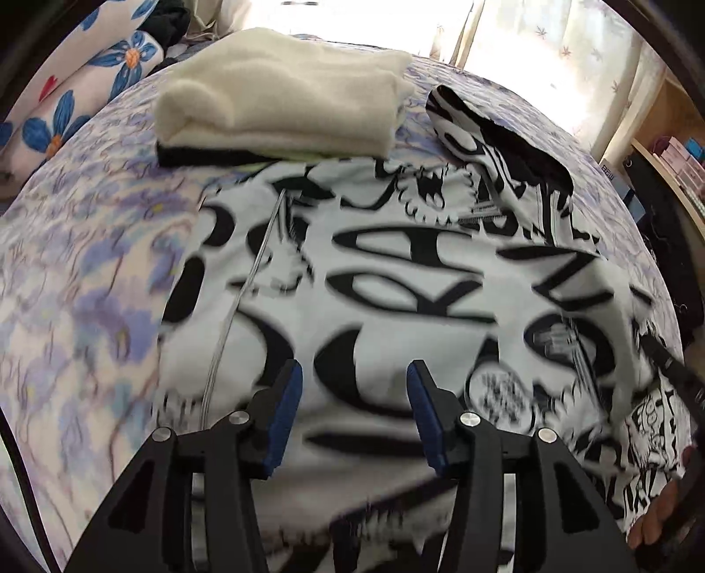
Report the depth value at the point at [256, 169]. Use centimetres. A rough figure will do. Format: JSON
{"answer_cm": 24}
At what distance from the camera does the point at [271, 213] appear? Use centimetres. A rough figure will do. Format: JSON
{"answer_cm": 18}
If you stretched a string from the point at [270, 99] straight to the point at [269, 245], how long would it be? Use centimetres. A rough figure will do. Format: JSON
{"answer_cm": 15}
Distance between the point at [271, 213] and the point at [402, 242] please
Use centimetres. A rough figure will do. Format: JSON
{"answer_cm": 10}
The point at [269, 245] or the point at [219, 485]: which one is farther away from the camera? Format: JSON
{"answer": "point at [269, 245]"}
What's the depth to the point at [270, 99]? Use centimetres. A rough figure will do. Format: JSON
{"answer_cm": 19}
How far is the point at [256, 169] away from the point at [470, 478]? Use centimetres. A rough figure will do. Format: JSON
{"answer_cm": 28}
